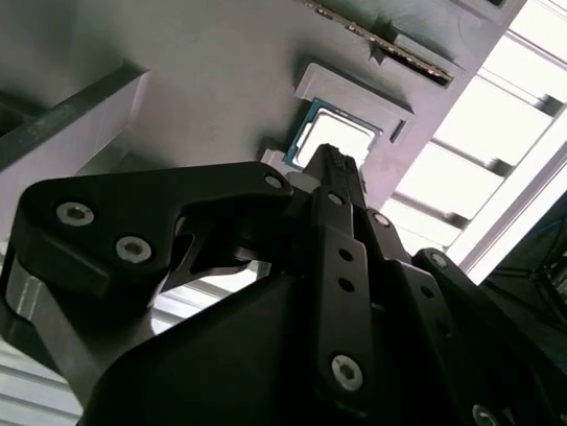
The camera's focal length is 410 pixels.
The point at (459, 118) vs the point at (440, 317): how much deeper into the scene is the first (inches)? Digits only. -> 4.9
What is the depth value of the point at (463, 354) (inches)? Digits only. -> 3.1
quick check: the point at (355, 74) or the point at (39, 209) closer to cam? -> point at (39, 209)
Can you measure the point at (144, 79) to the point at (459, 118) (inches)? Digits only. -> 6.3
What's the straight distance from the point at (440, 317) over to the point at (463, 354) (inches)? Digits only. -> 0.4
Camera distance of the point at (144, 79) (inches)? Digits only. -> 7.9
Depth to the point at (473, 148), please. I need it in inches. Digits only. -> 8.6
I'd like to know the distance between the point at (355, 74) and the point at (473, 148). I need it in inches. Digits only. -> 3.1
